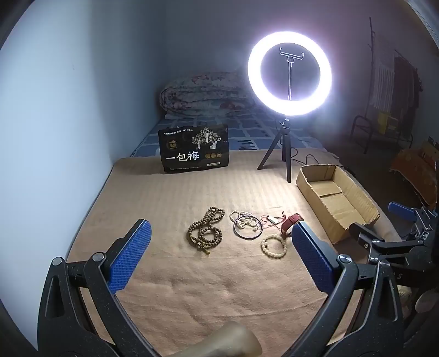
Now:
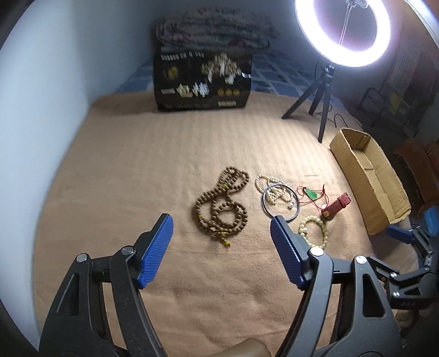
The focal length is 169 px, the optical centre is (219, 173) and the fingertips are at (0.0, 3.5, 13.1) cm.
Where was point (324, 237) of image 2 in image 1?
[283, 248]
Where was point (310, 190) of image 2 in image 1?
[273, 217]
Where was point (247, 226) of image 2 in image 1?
[222, 241]
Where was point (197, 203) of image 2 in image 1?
[189, 228]
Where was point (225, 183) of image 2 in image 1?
[208, 217]
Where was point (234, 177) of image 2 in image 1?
[214, 213]
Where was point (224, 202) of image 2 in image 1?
[207, 228]
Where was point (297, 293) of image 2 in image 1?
[260, 286]
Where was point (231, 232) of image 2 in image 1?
[210, 245]
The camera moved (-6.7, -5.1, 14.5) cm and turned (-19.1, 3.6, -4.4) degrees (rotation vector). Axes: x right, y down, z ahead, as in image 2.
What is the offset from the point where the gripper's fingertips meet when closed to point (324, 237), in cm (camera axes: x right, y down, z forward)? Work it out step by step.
Match in image 1: (283, 248)
Lens distortion: too large to triangulate
Depth by eye ~ 23.5 cm
Right of the camera ~ 17.9 cm
Down from the camera ~ 11.0 cm
Offset = (right, down, depth) - fingertips = (17.9, 11.0, 23.5) - (0.0, 3.5, 13.1) = (17.9, 7.5, 10.4) cm
Between the fingers? no
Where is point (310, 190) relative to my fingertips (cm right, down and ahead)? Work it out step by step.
Match in image 1: (273, 217)
Lens distortion: too large to triangulate
Depth by eye ~ 29.0 cm
Right of the camera ~ 17.4 cm
Down from the camera ~ 3.4 cm
Offset = (right, down, depth) - fingertips = (17.4, 3.4, 29.0) - (0.0, 3.5, 13.1) = (17.4, -0.1, 15.9) cm
Between the fingers? no
